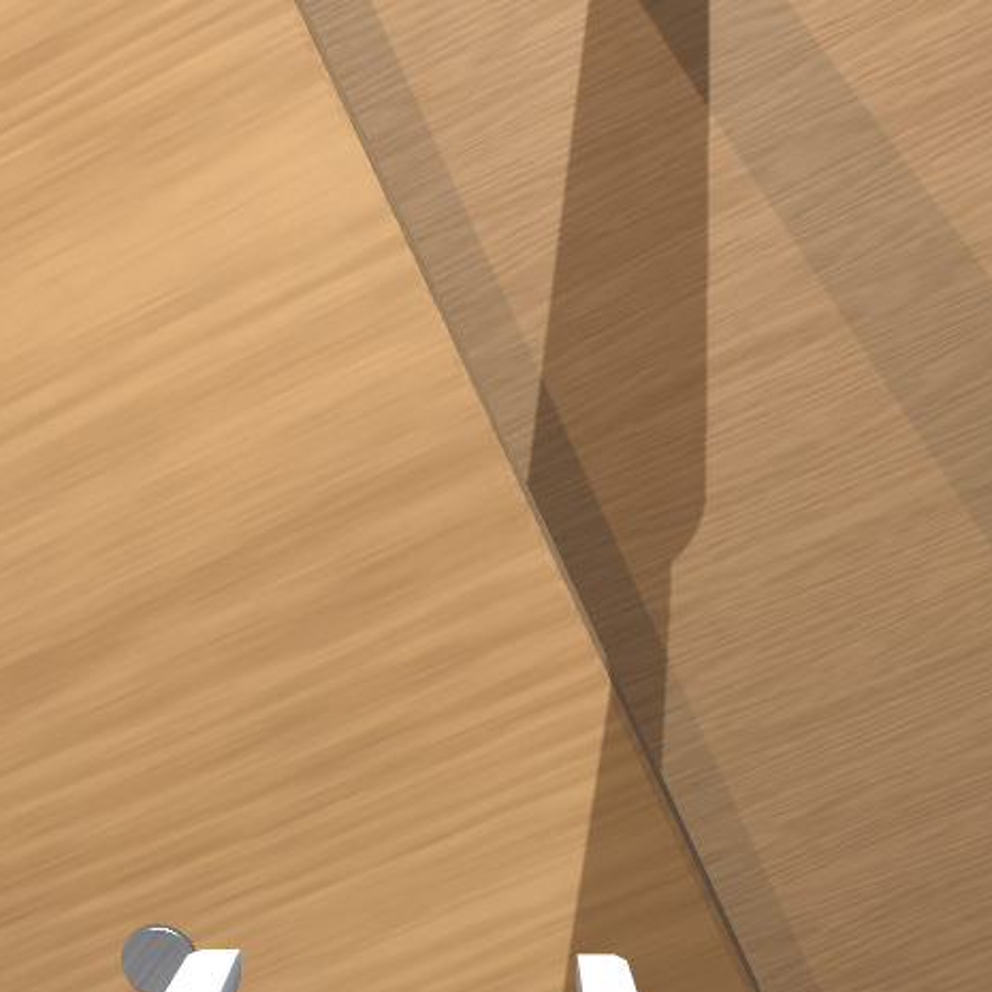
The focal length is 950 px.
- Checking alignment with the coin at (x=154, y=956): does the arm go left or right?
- Left
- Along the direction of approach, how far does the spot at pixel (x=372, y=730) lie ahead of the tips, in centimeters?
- 11.8 cm
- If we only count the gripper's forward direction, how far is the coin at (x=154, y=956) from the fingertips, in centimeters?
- 11.6 cm
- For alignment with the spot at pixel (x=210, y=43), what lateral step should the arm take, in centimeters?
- Left 5.4 cm
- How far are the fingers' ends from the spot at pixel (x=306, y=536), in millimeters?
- 129 mm
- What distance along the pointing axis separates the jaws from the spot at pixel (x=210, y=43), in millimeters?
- 127 mm
